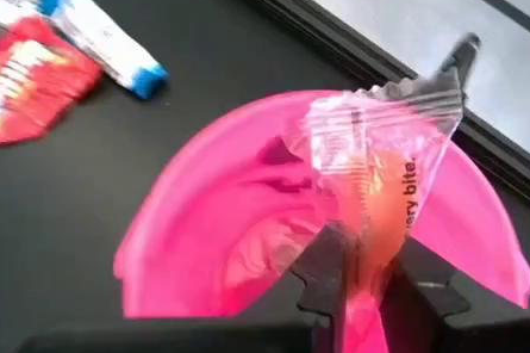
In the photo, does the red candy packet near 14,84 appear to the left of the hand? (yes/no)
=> yes
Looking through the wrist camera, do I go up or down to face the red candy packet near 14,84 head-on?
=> up
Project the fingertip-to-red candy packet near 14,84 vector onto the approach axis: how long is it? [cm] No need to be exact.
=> 16 cm
